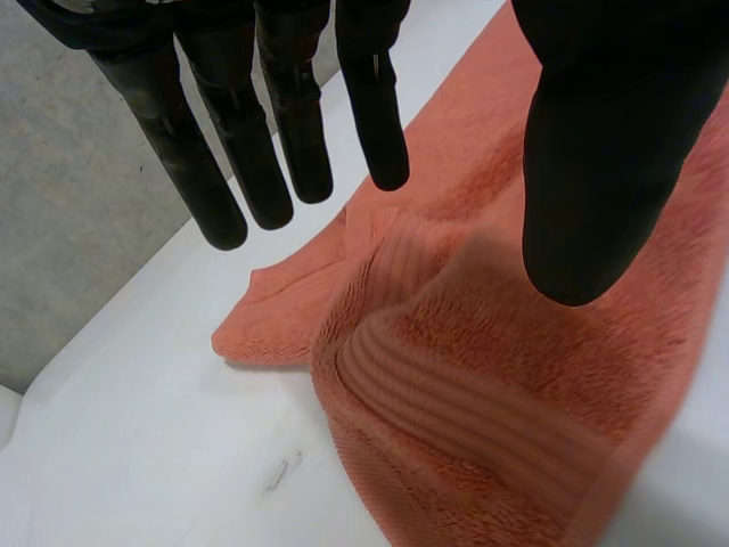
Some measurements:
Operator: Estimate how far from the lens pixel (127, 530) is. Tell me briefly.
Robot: Approximately 26.2cm.
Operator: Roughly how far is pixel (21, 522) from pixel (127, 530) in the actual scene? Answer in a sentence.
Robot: My estimate is 16.6cm.
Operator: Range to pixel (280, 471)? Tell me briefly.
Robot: 22.1cm from the camera.
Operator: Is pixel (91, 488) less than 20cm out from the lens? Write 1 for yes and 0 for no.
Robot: 0
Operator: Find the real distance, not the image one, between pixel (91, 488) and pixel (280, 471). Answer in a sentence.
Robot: That's roughly 19.4cm.
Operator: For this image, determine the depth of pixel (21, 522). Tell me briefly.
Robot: Approximately 35.2cm.
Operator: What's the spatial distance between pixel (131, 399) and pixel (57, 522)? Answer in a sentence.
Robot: It's about 9.7cm.
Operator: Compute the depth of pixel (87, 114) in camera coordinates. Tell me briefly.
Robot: 61.2cm or so.
